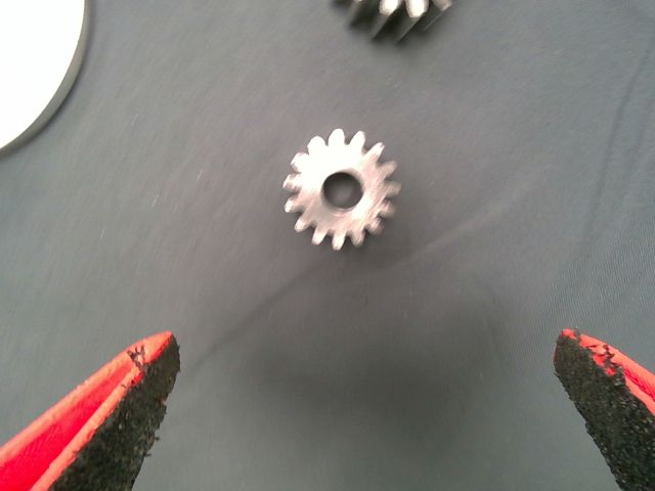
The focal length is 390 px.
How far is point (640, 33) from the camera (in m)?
0.15
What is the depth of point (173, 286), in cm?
16.1
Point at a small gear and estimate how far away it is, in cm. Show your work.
Position in the image: (338, 158)
Opposite edges: (296, 156), (380, 217)
Size in pixels = √((380 − 296)² + (217 − 156)²) = 104 px
Real size ≈ 3.7 cm
Depth = focal length × real size ÷ size in pixels = 390 × 3.7 ÷ 104 = 13.9 cm
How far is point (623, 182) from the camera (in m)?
0.16
